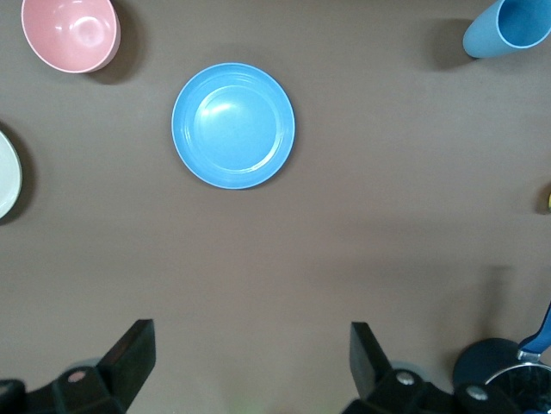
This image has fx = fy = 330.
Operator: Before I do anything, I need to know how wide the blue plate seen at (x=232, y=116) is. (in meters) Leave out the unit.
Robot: 0.199
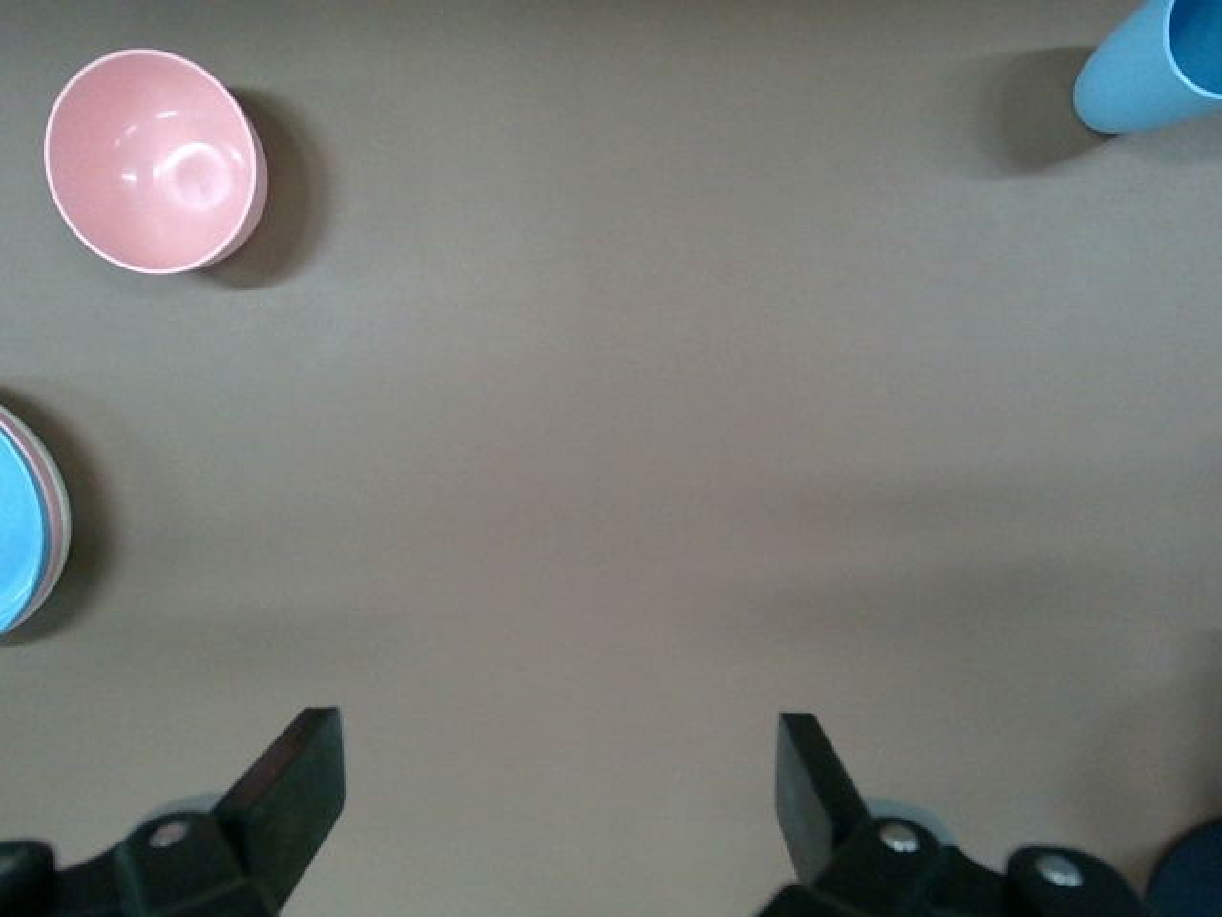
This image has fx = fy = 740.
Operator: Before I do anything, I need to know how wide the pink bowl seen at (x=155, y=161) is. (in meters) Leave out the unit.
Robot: 0.134
